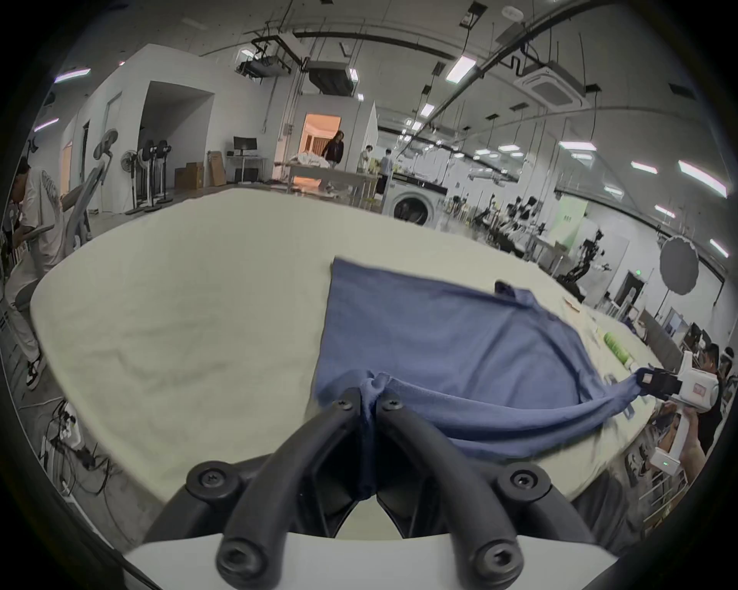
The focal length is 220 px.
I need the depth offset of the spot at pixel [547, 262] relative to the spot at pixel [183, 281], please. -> 440.0 centimeters.
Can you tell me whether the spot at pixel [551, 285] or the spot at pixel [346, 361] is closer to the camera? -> The spot at pixel [346, 361].
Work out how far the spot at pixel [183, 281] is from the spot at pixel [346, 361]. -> 30.3 centimeters.
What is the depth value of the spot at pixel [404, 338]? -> 31.1 centimeters.
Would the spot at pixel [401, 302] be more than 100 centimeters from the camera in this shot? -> No.
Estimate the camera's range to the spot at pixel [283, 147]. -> 534.8 centimeters.
